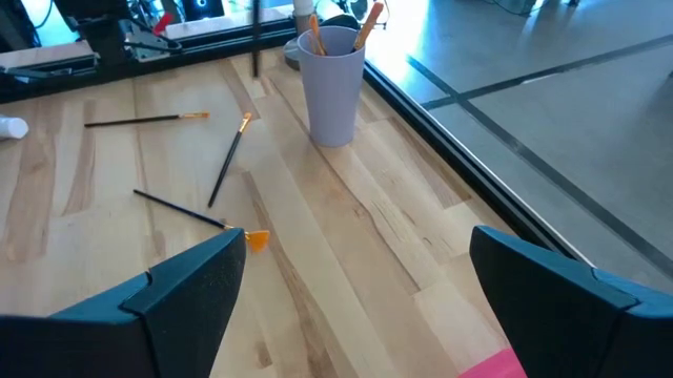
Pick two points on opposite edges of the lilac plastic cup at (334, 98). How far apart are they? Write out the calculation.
Actual size ~ 14.4 cm
Edge pixels: (329, 26), (338, 146)
Size in the image = sqrt((338 - 329)**2 + (146 - 26)**2) = 120 px
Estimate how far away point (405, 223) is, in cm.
36.8
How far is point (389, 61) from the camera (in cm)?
234.8
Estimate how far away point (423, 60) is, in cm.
235.4
